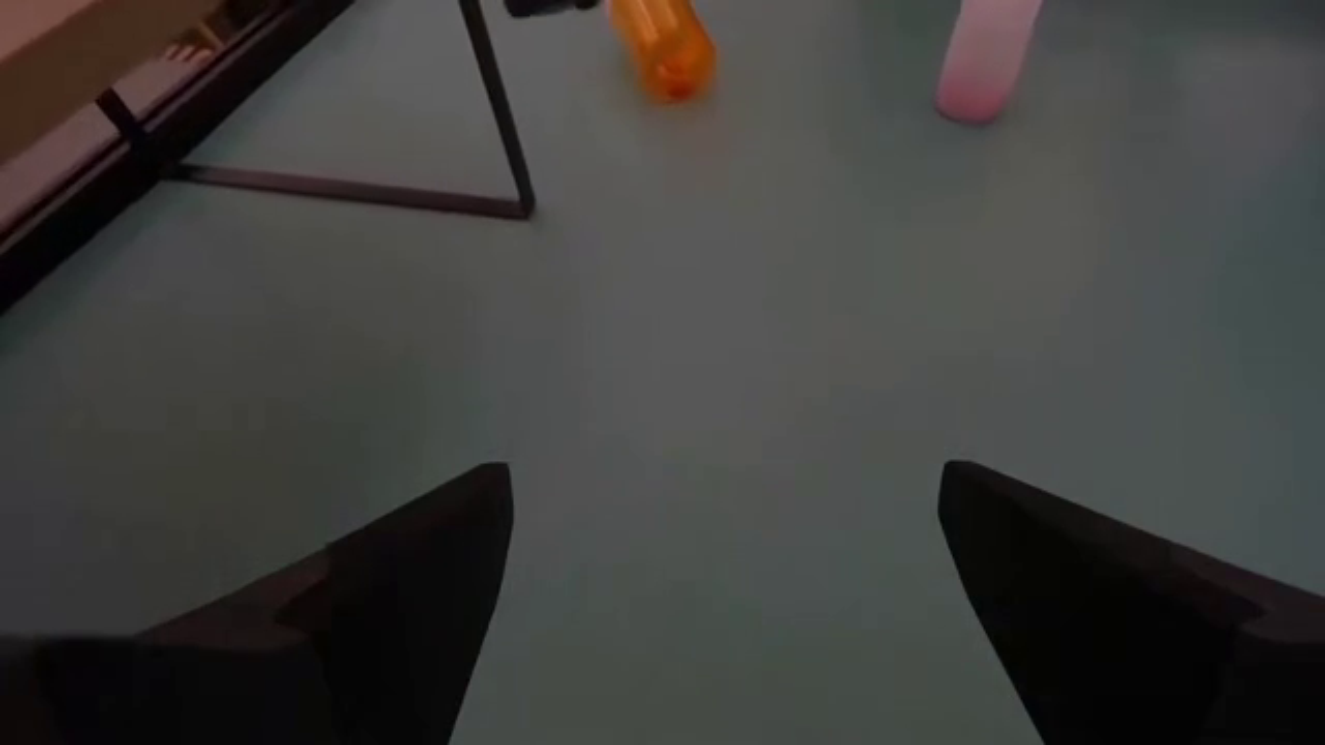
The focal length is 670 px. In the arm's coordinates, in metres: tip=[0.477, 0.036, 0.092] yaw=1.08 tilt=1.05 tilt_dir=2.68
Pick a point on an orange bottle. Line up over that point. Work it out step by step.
Orange bottle: at (678, 75)
Going straight down, the gripper lands at: (727, 670)
Offset right in the picture ≈ -0.010 m
Offset up in the picture ≈ 0.270 m
Picture right, in the arm's axes = (cos(yaw), sin(yaw)) = (cos(1.08), sin(1.08)) = (0.471, 0.882)
Picture up, in the arm's axes = (-sin(yaw), cos(yaw)) = (-0.882, 0.471)
Move = offset right × picture right + offset up × picture up = -0.010 × (0.471, 0.882) + 0.270 × (-0.882, 0.471) = (-0.243, 0.118) m
New position = tip + move = (0.477, 0.036) + (-0.243, 0.118) = (0.234, 0.154) m
Length of the move = √((-0.243)² + 0.118²) = 0.270 m
Already lined up (within 0.02 m)? 0.270 ≥ 0.02, so no
